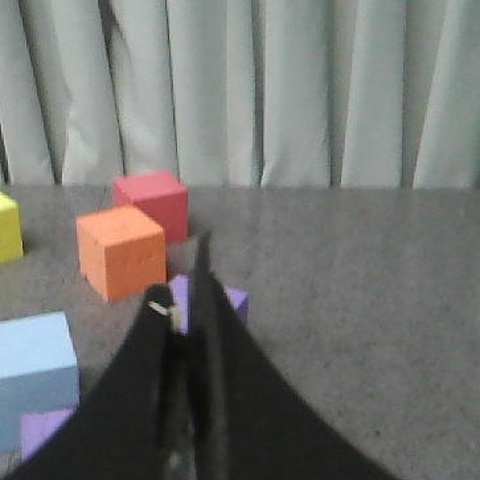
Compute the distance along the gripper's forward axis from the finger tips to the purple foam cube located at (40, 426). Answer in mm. That'd be 192 mm.
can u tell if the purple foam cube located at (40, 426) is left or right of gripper Looks like left.
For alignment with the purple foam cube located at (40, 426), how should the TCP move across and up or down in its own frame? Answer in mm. You'd move 79 mm to the left and 201 mm down.
